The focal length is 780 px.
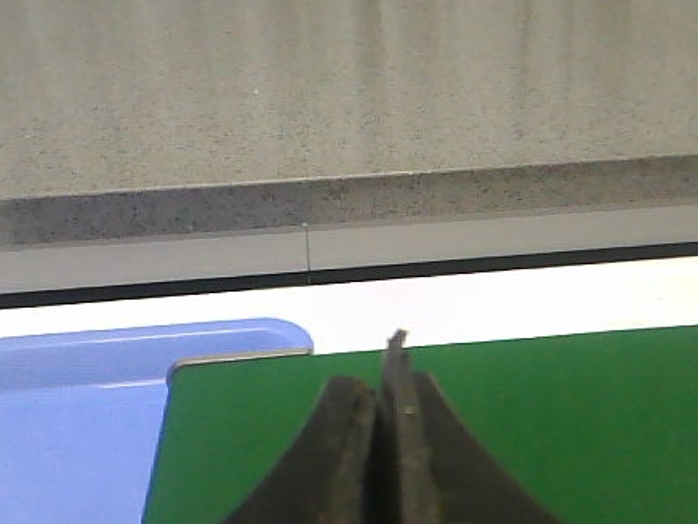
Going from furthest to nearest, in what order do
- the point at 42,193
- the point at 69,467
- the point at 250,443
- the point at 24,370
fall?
the point at 42,193
the point at 24,370
the point at 69,467
the point at 250,443

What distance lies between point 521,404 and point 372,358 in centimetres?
8.6

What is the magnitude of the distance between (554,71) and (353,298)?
12.63 inches

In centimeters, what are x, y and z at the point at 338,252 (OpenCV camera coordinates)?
(-0.8, -0.8, 61.5)

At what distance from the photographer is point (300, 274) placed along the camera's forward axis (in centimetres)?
62.6

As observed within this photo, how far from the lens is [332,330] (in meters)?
0.573

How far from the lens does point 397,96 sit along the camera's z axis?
711 mm

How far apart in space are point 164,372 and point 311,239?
151 mm

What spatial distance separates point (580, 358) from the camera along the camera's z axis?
426mm

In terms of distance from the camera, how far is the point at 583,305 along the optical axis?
1.914ft

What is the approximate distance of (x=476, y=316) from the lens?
0.578 metres

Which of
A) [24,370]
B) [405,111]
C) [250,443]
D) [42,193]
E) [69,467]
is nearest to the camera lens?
[250,443]

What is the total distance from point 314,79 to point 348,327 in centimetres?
29.0

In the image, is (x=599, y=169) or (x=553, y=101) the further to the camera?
(x=553, y=101)

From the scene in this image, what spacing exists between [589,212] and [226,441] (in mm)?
348

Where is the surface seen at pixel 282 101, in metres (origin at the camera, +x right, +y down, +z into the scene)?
(-0.060, -0.145, 0.709)

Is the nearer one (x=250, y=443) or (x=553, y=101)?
(x=250, y=443)

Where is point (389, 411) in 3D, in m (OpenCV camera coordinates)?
(0.006, 0.020, 0.108)

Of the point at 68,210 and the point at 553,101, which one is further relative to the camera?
the point at 553,101

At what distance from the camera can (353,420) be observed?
0.329 feet

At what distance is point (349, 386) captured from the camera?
0.110 metres

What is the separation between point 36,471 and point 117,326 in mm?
140

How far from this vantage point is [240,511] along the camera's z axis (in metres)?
0.080
